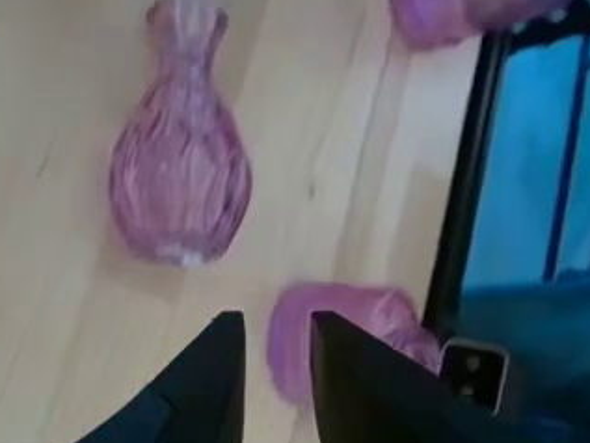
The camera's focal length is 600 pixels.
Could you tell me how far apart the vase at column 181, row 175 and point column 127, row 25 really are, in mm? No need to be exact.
84
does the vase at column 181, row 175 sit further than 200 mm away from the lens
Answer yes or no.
yes
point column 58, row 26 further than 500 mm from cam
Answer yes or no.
no
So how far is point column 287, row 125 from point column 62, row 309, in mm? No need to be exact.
159
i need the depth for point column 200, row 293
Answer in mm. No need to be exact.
295
